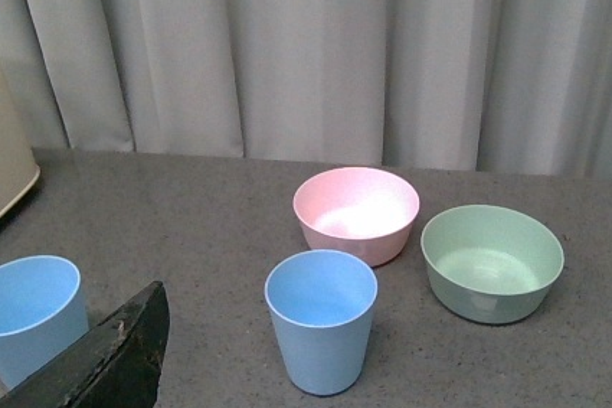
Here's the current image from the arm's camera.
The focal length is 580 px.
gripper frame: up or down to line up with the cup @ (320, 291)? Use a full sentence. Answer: In the gripper frame, pointing straight at the cup @ (320, 291) requires the gripper to move down.
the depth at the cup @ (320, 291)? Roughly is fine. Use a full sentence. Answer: The z-distance from the camera to the cup @ (320, 291) is 17 inches.
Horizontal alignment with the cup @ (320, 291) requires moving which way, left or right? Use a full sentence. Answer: In the photo, the cup @ (320, 291) is found to the left of the gripper.
